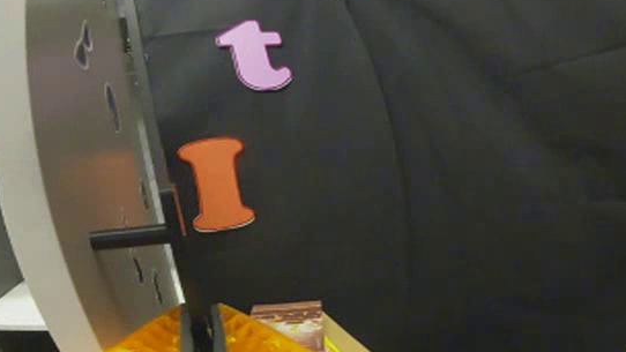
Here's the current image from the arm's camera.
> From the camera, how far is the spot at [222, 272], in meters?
0.887
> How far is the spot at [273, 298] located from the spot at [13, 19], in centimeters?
99.4
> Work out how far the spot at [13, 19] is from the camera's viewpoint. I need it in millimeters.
74
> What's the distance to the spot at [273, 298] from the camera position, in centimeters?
95.3
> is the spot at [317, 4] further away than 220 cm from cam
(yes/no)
No.
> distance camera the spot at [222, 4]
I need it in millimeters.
874
